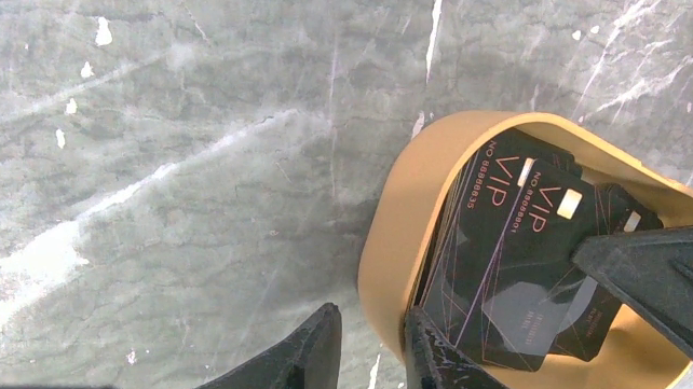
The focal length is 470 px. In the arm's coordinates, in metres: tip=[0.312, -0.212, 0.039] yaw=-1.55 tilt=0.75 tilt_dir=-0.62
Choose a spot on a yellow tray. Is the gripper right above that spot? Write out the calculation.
Yellow tray: at (638, 366)
Where the gripper would land: (332, 278)
Offset right in the image: about 0.153 m
Offset up in the image: about -0.062 m
Image right, in the arm's axes = (cos(yaw), sin(yaw)) = (cos(-1.55), sin(-1.55)) = (0.021, -1.000)
Image up, in the arm's axes = (-sin(yaw), cos(yaw)) = (1.000, 0.021)
Move = offset right * image right + offset up * image up = 0.153 * (0.021, -1.000) + (-0.062) * (1.000, 0.021) = (-0.059, -0.154) m
New position = tip + move = (0.312, -0.212) + (-0.059, -0.154) = (0.253, -0.366) m
Distance to move = sqrt((-0.059)^2 + (-0.154)^2) = 0.165 m
Lined up (within 0.02 m)? 0.165 >= 0.02, so no
